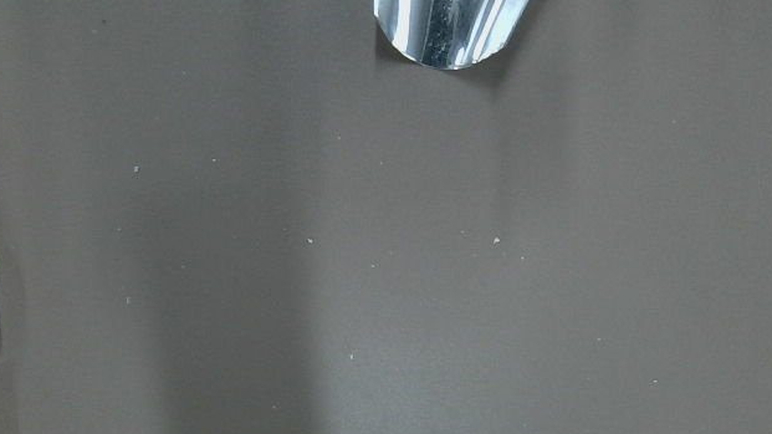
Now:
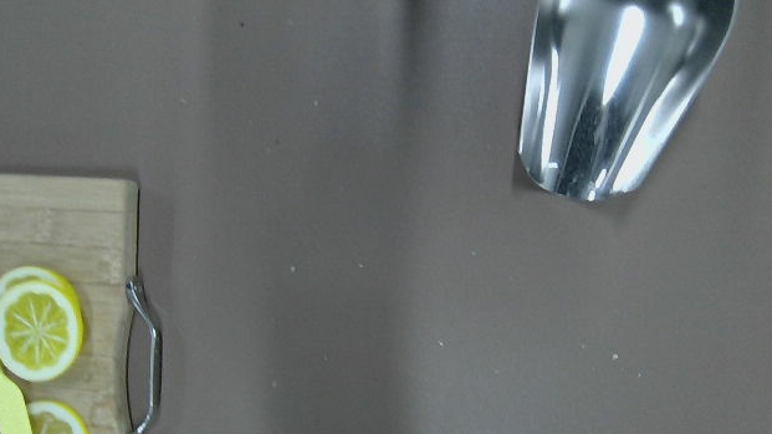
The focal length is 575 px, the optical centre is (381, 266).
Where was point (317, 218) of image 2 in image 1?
[159, 108]
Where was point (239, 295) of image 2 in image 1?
[77, 203]
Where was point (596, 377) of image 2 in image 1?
[476, 265]
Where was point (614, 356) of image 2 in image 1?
[494, 241]
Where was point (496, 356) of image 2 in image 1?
[370, 251]
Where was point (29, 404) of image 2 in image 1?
out of view
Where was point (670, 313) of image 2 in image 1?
[549, 191]
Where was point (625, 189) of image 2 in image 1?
[496, 51]
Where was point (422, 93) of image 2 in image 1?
out of view
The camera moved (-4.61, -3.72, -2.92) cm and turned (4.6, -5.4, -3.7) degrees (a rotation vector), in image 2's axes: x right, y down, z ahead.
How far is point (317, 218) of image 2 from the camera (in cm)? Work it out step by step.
In image 1: (159, 108)
Lens distortion: small
With the camera's turn undone = (159, 108) rotated by (-4.6, 5.4, 3.7) degrees = (231, 149)
Shift in x = 231 - 317 = -86 px
Pixels from centre = 231 - 381 = -150 px
Depth = (focal length * move right - pixels from centre * move ahead) / shift = (575 * (-4.61) - (-150) * (-2.92)) / (-86) = (-2650.75 - 438) / (-86) = -3088.75 / (-86) = 35.9 cm
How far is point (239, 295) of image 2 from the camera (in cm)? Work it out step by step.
In image 1: (77, 203)
Lens distortion: small
With the camera's turn undone = (77, 203) rotated by (-4.6, 5.4, 3.7) degrees = (148, 234)
Shift in x = 148 - 239 = -91 px
Pixels from centre = 148 - 381 = -233 px
Depth = (focal length * move right - pixels from centre * move ahead) / shift = (575 * (-4.61) - (-233) * (-2.92)) / (-91) = (-2650.75 - 680.36) / (-91) = -3331.11 / (-91) = 36.6 cm
